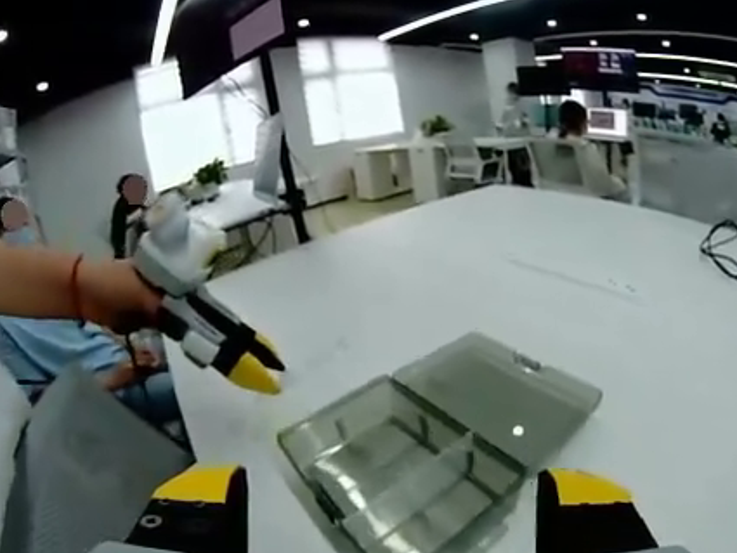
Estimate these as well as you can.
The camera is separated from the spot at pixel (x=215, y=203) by 237 centimeters.
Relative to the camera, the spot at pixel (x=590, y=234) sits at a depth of 69 centimeters.
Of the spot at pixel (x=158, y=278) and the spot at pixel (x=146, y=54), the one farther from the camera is the spot at pixel (x=146, y=54).
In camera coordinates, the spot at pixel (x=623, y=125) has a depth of 205 centimeters.
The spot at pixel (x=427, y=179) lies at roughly 390 centimeters from the camera.
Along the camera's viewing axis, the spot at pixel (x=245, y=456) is 31 centimeters out.
